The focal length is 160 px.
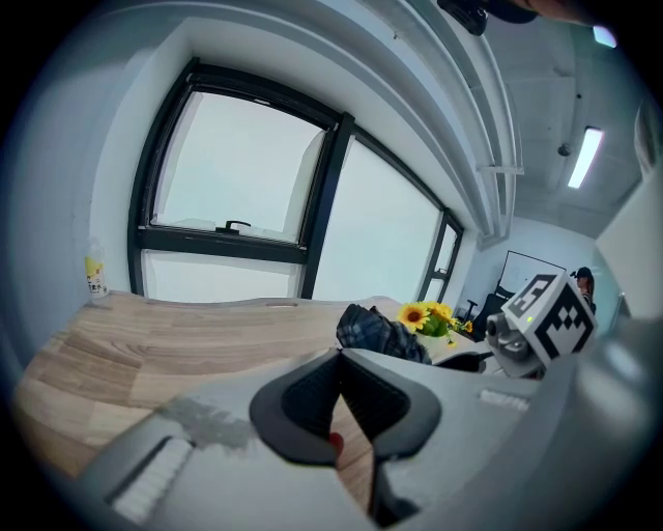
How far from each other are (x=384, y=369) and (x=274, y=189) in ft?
2.87

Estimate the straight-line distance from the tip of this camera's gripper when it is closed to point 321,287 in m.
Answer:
0.91

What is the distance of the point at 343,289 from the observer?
1.12 m

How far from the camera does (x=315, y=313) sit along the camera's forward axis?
558 millimetres

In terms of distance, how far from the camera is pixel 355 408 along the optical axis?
8.0cm

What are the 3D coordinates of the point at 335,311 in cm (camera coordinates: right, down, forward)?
(0.4, 17.6, 60.7)

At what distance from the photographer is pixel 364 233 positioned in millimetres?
1081

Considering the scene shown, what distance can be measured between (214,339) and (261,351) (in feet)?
0.39

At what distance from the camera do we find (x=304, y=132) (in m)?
0.69

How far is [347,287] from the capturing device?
1139 mm

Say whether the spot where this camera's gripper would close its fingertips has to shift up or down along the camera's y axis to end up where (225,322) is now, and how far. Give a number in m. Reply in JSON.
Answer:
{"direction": "down", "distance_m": 0.099}

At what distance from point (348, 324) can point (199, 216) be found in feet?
2.76

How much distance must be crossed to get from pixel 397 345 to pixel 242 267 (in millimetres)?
808

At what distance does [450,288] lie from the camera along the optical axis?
2115 mm

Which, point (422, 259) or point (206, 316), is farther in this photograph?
point (422, 259)

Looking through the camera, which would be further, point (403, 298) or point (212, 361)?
point (403, 298)

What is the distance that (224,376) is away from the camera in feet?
0.73

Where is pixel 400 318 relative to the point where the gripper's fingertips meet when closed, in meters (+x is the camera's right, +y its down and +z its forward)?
(0.182, 0.095, 0.309)

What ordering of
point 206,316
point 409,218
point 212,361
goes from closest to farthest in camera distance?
point 212,361 < point 206,316 < point 409,218

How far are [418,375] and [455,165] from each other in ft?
5.62

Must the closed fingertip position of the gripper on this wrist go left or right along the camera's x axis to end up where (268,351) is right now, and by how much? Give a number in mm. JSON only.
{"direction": "left", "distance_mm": 162}

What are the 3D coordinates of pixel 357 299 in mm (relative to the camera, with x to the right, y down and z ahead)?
(190, 257, 1232)

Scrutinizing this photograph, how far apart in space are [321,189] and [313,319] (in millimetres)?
653

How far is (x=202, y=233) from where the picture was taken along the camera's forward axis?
22.81 inches

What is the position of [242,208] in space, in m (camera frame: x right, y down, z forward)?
(-0.455, -0.291, 0.689)

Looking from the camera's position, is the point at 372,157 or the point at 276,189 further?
the point at 372,157

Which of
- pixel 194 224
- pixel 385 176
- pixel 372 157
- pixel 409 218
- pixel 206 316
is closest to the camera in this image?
pixel 206 316
